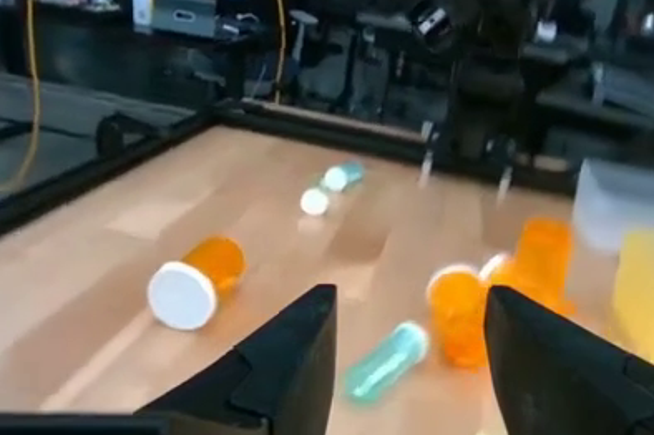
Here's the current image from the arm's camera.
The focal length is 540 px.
1. Imagine showing someone this image flipped left-to-right; which object would they see farther left, the pale teal bottle at (370, 377) or the white cap at (183, 299)?
Options: the white cap | the pale teal bottle
the pale teal bottle
2. Which way does the white cap at (183, 299) slide in the picture if it's pulled away from the pale teal bottle at (370, 377), right or left?
Options: left | right
left
